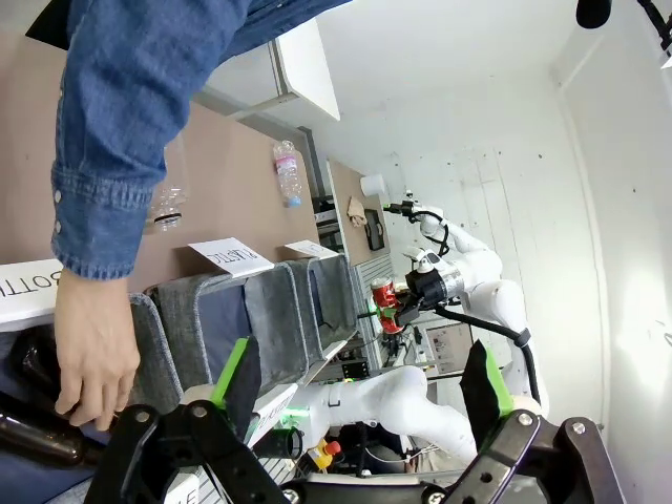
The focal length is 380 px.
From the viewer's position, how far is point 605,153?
7.136 ft

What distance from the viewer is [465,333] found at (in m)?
2.39

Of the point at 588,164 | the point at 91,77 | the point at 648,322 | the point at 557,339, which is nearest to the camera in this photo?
the point at 91,77

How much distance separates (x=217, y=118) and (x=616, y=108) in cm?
245.9

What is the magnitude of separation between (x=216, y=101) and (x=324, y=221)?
103.5cm

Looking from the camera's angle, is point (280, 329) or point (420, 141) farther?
point (420, 141)

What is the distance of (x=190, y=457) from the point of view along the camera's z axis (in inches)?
3.88

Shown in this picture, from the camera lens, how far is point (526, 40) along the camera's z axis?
210.2 centimetres

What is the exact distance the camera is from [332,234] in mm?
2136

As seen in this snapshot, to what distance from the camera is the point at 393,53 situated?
2267 mm

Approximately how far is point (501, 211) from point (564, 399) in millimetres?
1687

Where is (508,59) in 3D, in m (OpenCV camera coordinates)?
(1.277, -1.464, 2.356)

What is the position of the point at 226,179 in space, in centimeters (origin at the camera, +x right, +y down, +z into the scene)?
(-22.2, -15.9, 74.1)

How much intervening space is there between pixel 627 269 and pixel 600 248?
371mm

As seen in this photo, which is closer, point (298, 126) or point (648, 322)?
point (648, 322)

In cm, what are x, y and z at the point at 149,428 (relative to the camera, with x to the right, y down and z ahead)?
(-5.3, 4.8, 9.1)

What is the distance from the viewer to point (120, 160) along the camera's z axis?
0.696 ft

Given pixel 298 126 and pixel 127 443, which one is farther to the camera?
pixel 298 126

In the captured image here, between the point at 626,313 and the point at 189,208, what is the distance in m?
2.95

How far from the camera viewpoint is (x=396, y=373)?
92.4 centimetres

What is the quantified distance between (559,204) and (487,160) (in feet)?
2.21

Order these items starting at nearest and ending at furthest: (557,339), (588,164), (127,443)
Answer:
(127,443) → (588,164) → (557,339)

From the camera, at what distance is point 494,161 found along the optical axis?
277.2 centimetres
